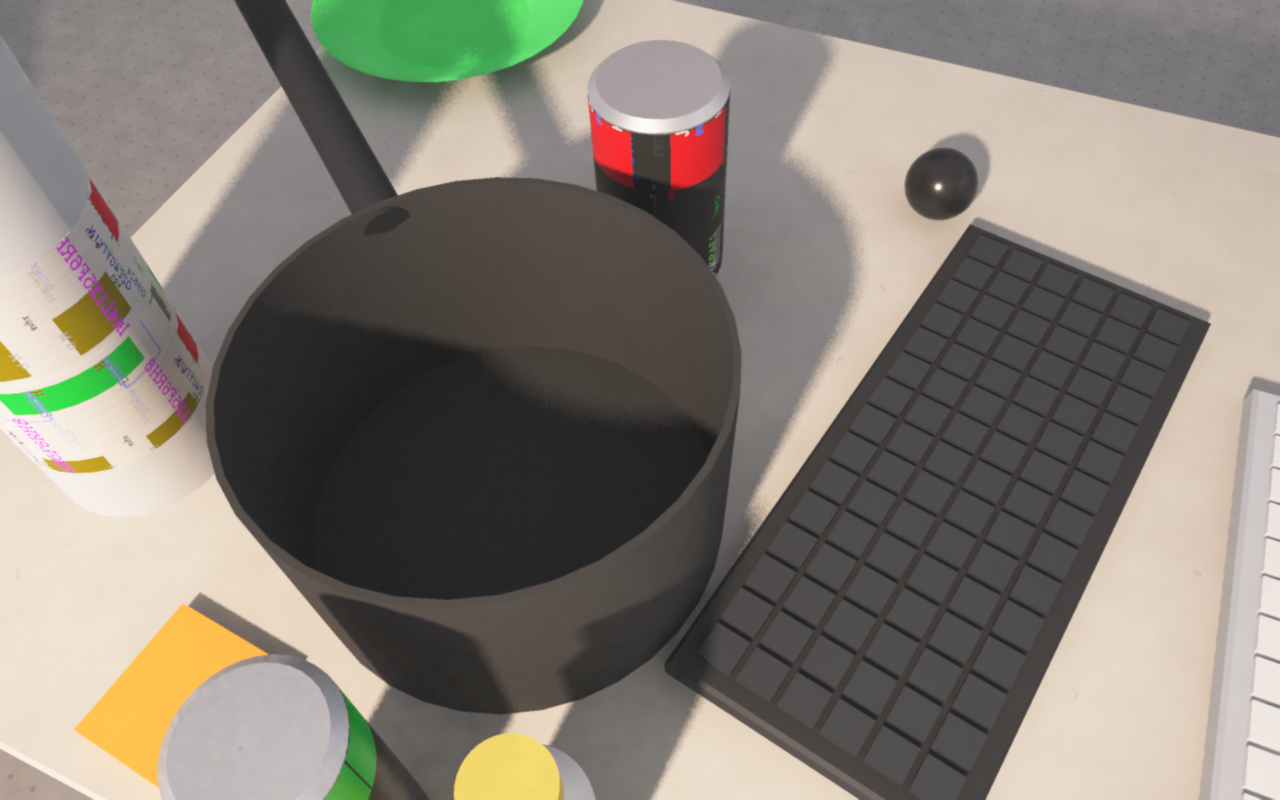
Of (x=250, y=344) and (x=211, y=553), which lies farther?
(x=211, y=553)

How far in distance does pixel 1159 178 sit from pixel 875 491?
0.959ft

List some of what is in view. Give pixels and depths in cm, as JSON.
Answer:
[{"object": "keyboard", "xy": [944, 527], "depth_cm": 43.6}, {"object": "ball", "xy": [941, 184], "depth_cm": 53.7}]

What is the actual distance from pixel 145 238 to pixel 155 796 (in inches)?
12.85

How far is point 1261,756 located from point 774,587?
19.2 cm

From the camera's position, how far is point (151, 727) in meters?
0.408

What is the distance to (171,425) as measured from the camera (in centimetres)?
44.7

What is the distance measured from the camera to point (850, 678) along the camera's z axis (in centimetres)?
40.2

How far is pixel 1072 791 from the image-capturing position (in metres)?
0.388

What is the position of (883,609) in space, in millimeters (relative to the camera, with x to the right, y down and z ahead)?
(102, 88, 419)

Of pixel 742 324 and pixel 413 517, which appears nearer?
pixel 413 517

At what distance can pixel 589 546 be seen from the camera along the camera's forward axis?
452 mm

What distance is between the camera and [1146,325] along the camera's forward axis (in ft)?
1.643

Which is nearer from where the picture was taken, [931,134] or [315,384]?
[315,384]

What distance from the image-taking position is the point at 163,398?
437 millimetres

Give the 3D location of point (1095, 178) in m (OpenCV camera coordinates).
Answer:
(0.266, -0.130, 0.583)

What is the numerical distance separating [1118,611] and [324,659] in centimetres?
34.3

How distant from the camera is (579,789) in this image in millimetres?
307
